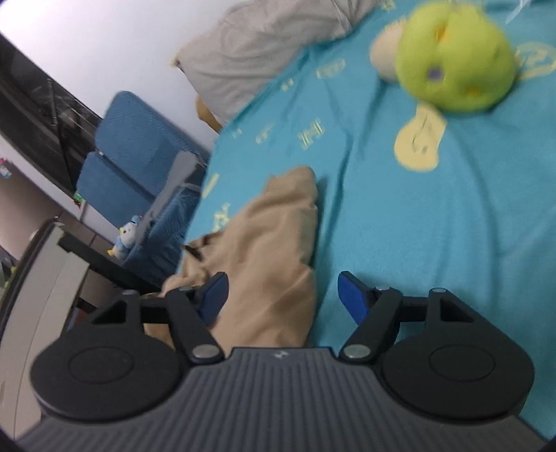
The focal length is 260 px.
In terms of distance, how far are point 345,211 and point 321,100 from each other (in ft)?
0.876

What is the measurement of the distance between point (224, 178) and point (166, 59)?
2.315 ft

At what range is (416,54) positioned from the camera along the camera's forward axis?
167 mm

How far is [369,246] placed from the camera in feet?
0.567

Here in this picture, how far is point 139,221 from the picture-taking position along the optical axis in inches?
46.94

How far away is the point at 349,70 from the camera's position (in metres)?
0.395

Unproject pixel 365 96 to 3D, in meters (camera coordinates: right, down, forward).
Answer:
(0.106, -0.152, 0.296)

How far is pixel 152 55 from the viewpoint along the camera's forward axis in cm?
80.9

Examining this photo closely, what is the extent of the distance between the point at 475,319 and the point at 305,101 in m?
0.455

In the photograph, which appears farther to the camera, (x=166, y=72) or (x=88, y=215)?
(x=88, y=215)

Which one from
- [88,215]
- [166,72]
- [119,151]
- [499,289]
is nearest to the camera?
[499,289]

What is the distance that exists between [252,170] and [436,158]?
1.033 feet

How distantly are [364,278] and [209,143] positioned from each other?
3.537 ft

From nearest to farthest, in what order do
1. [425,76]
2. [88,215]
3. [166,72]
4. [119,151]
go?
[425,76] < [166,72] < [119,151] < [88,215]

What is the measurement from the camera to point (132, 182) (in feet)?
3.944

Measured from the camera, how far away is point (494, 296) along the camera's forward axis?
9.1 centimetres

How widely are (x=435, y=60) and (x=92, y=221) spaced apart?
6.524 feet

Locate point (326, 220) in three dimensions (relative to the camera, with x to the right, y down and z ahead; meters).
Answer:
(0.037, 0.004, 0.218)

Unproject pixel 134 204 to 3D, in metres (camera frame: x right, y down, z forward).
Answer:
(-0.802, -0.060, 1.234)

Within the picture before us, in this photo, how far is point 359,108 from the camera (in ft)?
0.943

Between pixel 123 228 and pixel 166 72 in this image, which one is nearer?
pixel 166 72

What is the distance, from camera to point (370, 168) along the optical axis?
0.218 metres

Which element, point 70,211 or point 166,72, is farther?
point 70,211
